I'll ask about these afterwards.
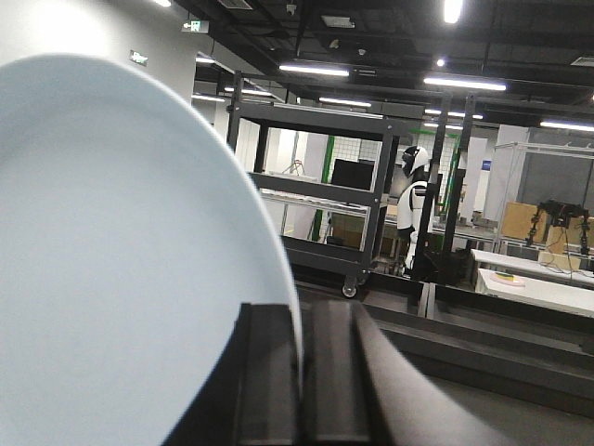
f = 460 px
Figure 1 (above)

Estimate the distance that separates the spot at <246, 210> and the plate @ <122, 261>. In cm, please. About 5.1 centimetres
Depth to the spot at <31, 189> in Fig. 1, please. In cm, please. About 16.7 centimetres
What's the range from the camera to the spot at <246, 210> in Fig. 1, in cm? About 13.5 centimetres
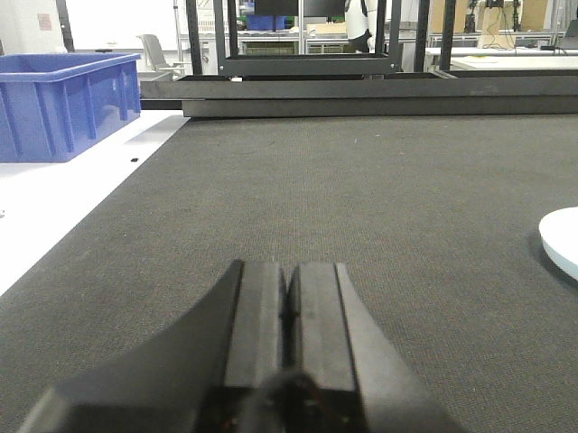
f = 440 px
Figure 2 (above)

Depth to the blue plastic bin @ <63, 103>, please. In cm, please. About 81.5 centimetres
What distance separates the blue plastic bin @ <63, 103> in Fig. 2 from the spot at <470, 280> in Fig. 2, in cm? About 74.5 centimetres
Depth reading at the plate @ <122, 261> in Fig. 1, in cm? About 15.5 centimetres
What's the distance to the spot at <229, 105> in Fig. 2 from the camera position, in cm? About 98.6 centimetres
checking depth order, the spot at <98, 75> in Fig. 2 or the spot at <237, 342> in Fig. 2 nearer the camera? The spot at <237, 342> in Fig. 2
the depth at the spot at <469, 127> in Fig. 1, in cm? About 212.9 centimetres
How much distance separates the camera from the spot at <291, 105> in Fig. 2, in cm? About 98.4 centimetres
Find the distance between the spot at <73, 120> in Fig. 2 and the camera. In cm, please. About 85.5 centimetres
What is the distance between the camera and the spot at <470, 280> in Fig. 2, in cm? About 37.3 centimetres
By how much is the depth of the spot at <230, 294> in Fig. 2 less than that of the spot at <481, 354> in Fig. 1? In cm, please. 88.5 centimetres
